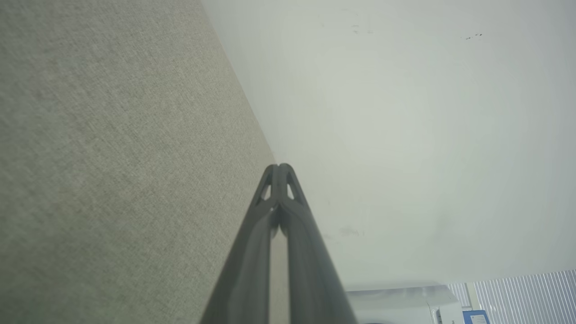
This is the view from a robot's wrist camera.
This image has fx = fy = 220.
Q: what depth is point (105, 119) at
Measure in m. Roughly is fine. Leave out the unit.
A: 0.15
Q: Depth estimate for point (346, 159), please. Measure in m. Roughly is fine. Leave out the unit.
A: 0.71
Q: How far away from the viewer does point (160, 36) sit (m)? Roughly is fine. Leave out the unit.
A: 0.22
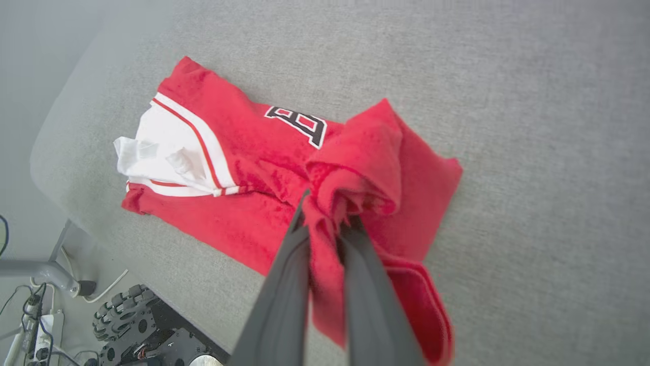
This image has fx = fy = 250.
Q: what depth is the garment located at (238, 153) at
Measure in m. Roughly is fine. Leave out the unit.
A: 0.22
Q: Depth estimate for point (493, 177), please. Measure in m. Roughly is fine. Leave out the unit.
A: 0.16
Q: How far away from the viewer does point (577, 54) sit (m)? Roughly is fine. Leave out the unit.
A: 0.17
